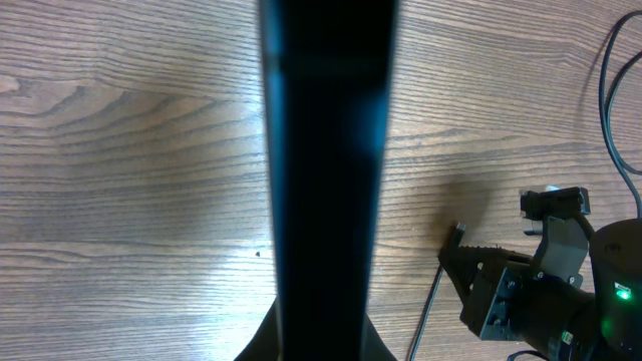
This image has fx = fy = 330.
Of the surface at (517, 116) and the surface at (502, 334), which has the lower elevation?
The surface at (517, 116).

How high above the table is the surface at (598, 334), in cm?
15.9 centimeters.

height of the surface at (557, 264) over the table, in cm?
10.9 centimeters.

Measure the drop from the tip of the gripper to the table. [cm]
20.1 centimeters.

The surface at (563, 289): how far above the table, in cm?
12.4 centimeters.

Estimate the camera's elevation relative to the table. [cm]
28.4 centimeters.

